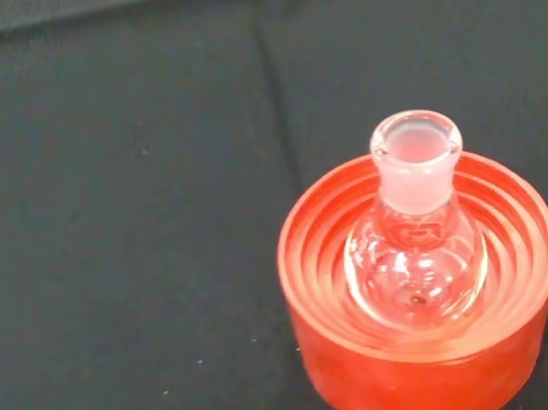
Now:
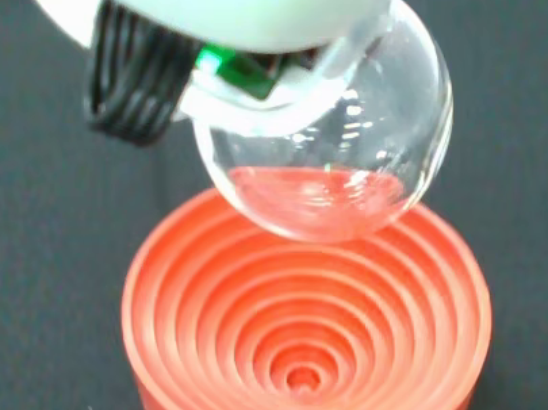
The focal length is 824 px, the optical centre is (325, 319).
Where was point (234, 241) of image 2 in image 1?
[359, 202]
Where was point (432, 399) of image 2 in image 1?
[514, 311]
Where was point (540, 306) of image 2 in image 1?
out of view
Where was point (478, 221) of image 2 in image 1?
out of view
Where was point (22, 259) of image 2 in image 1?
[190, 232]
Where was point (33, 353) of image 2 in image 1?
[207, 302]
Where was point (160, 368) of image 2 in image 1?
[308, 301]
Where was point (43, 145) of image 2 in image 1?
[196, 141]
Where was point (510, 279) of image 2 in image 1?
out of view
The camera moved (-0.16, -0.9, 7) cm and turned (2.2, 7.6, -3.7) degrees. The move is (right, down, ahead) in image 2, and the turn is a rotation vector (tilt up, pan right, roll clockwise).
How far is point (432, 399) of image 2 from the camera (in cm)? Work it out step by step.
In image 1: (514, 311)
Lens distortion: small
Without the rotation = (514, 311) rotated by (-2.2, -7.6, 3.7) degrees = (401, 351)
Disparity in y = 351 - 399 = -48 px
Pixels from centre = 351 - 319 = 32 px
Depth = (focal length * move down - pixels from centre * move ahead) / disparity = (824 * (-0.9) - 32 * 7) / (-48) = (-741.6 - 224) / (-48) = -965.6 / (-48) = 20.1 cm
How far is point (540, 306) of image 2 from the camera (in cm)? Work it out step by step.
In image 1: out of view, so can't triangulate
Estimated depth: about 28.2 cm
